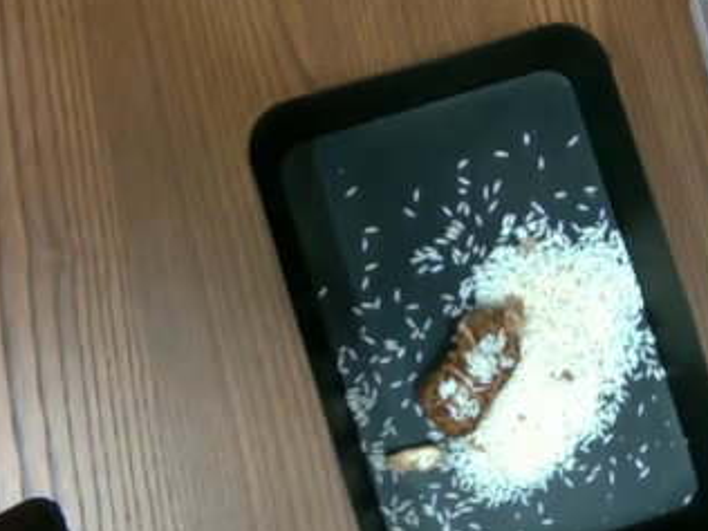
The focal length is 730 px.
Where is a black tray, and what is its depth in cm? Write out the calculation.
Position in the image: (361, 144)
Edge pixels: (318, 384), (675, 275)
Size in pixels = √((675 - 318)² + (384 - 275)²) = 373 px
Actual size ≈ 19.8 cm
Distance from the camera = focal length × actual size / size in pixels = 730 × 19.8 / 373 = 38.8 cm
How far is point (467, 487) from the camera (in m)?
0.39
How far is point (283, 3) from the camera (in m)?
0.40
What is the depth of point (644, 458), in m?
0.39
